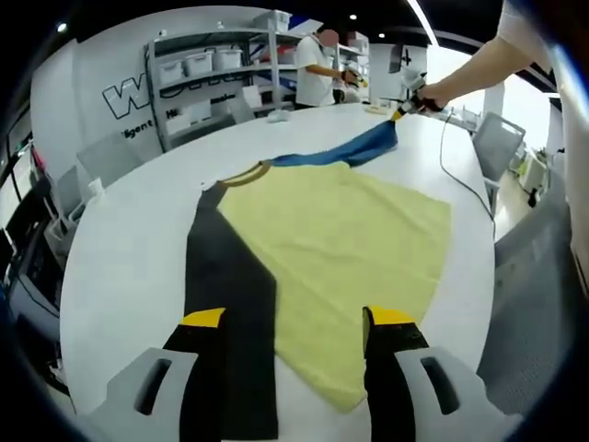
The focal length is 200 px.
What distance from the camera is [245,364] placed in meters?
0.139

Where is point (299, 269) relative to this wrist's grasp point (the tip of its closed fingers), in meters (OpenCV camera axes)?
(0.004, 0.006, 0.101)

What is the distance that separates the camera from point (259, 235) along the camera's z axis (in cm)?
27.4

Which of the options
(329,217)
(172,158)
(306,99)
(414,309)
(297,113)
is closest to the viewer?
(414,309)

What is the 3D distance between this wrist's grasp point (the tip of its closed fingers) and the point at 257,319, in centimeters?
8.0

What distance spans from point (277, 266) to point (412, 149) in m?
0.596

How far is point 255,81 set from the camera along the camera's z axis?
2.398 metres

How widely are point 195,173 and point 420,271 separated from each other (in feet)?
1.831

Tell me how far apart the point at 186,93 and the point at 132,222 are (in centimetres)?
245.6

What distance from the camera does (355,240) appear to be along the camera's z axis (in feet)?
0.837

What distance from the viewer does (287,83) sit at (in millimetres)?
2767

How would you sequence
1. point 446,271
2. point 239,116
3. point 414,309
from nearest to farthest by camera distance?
point 414,309
point 446,271
point 239,116

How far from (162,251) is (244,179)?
22.8 centimetres

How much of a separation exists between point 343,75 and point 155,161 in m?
1.266

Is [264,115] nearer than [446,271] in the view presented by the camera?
No

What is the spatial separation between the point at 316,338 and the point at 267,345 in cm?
4.7

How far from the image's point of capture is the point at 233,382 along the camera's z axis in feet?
0.406

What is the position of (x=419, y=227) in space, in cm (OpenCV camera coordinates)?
(18.9, 1.1, 26.3)

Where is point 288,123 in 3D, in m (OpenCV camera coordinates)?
(-0.046, -0.472, 0.870)

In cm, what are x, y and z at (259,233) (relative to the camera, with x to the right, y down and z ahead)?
(-5.6, 1.8, 27.6)

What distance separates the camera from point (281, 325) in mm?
173

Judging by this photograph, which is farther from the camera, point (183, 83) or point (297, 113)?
point (183, 83)

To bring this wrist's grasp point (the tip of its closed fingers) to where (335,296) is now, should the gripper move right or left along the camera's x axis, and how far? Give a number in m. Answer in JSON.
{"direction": "right", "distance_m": 0.042}

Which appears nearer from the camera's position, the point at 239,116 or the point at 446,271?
the point at 446,271

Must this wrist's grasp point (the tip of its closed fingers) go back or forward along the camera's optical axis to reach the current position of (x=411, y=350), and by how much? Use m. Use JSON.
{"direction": "back", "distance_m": 0.067}

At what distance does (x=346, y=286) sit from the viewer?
7.96 inches

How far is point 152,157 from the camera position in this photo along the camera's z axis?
1.853 meters
